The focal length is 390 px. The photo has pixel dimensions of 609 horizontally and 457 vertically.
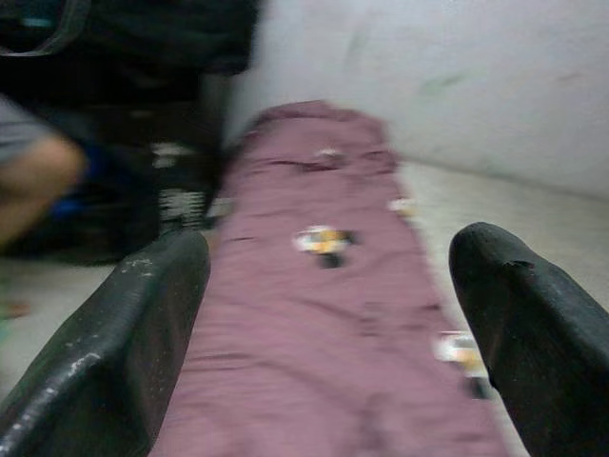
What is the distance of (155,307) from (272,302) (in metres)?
0.509

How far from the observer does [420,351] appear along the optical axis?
20.78 inches

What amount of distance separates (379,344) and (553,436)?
48.1 cm

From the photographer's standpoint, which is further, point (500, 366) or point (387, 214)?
point (387, 214)

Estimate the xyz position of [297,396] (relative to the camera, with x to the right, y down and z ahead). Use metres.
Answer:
(-0.011, 0.194, 0.449)

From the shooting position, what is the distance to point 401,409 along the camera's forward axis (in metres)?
0.441

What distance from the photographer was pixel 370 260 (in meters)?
0.709

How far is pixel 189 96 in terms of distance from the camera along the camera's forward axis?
937mm

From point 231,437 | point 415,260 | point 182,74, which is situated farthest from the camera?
point 182,74

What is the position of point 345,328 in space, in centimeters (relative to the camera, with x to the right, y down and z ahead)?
(5.5, 13.8, 54.1)

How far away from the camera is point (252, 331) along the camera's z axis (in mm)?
525

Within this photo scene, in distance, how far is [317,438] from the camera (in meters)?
0.408

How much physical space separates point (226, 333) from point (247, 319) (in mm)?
34

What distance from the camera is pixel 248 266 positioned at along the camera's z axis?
0.632 m

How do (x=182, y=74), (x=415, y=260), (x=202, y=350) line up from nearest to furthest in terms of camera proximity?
(x=202, y=350) < (x=415, y=260) < (x=182, y=74)

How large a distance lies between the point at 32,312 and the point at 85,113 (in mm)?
524

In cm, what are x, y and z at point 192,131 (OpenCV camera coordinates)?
(-28.9, -25.0, 98.0)

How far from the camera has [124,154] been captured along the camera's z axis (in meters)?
0.976

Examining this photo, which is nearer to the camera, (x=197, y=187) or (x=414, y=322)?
(x=414, y=322)

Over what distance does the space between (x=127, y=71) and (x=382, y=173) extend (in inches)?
26.75

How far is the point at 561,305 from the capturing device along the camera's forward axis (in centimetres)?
6.4

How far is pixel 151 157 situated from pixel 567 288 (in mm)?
1025

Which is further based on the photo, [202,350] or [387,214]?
[387,214]
